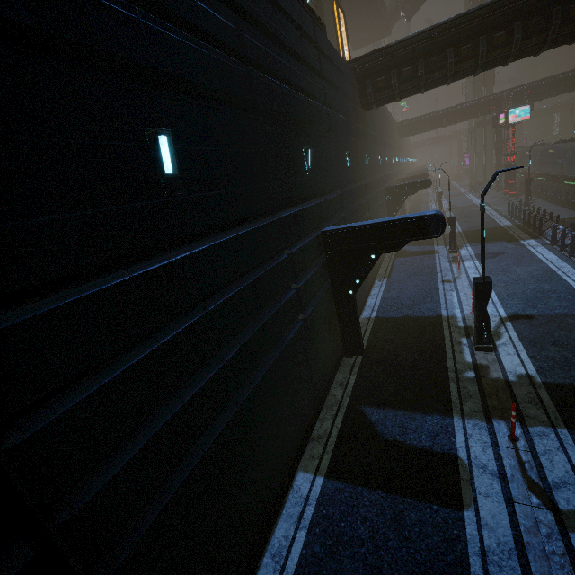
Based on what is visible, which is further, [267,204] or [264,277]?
[267,204]

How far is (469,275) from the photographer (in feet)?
51.8

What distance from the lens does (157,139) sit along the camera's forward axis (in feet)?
13.0

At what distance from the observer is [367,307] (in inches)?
580

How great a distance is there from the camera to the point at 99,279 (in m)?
3.20

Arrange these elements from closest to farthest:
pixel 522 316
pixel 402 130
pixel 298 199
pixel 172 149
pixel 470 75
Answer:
pixel 172 149, pixel 298 199, pixel 522 316, pixel 470 75, pixel 402 130

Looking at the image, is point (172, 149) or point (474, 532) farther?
point (474, 532)

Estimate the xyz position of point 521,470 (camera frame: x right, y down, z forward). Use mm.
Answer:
(4811, 3758, 5910)

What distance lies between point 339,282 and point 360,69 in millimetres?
14602

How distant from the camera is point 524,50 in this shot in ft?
45.3

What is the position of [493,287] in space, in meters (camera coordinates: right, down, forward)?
(9.83, 0.02, 13.70)

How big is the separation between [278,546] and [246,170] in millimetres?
7652

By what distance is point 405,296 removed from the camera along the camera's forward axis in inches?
592

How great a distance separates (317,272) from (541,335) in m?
7.95

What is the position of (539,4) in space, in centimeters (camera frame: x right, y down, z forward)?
(1092, -1229, 1246)

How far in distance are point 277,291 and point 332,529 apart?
4.92 m

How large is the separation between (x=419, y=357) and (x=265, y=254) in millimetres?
7121

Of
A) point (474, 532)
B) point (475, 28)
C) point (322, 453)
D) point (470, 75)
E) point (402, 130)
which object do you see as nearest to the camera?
point (474, 532)

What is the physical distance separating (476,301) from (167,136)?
9.56m

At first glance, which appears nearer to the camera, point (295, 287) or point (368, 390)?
point (295, 287)

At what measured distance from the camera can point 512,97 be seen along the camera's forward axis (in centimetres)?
3584

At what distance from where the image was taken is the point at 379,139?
23.8 m

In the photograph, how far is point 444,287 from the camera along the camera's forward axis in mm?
14922
